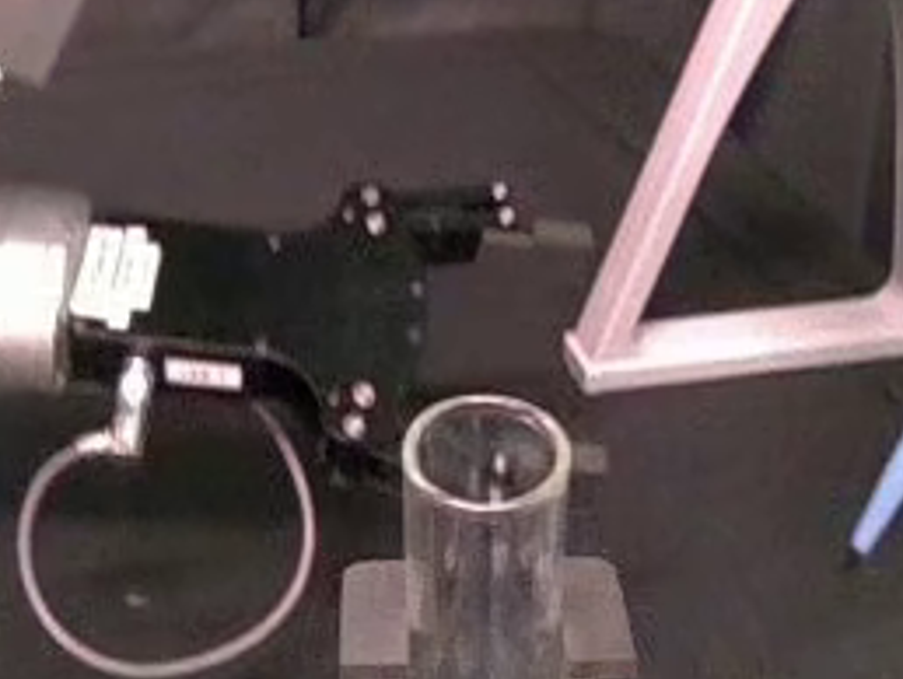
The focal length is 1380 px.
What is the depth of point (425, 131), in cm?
73.9
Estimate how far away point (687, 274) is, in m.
0.62
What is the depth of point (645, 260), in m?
0.52
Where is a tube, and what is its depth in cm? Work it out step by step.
Pixel: (484, 456)
Endpoints: (411, 642), (561, 638)
Size in the image = √((561 - 411)² + (642 - 638)²) = 150 px
Physical size ≈ 1.5 cm
Distance from the camera = focal length · physical size / size in the image = 1380 · 1.5 / 150 = 13.8 cm
